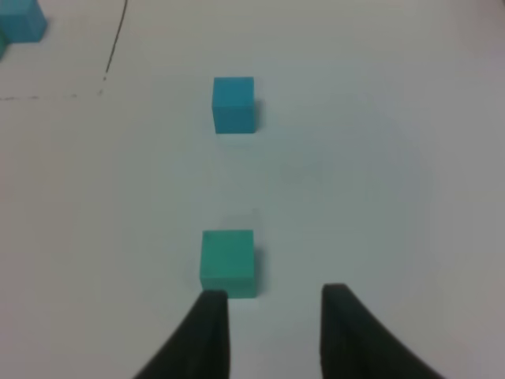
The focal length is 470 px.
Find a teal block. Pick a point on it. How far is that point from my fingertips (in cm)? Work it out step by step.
Where the fingertips would meet: at (269, 314), depth ≈ 12.0 cm
Teal block: at (227, 263), depth ≈ 35.2 cm
Ahead = object depth - fingertip depth = 35.2 - 12.0 = 23.2 cm
Right of the fingertips ≈ -2.2 cm
Down from the fingertips ≈ 2.2 cm
Total distance = √(ahead² + right² + down²) = √(23.2² + (-2.2)² + 2.2²) = 23.4 cm
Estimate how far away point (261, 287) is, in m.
0.380
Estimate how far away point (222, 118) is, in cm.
46.5
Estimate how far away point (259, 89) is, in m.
0.528
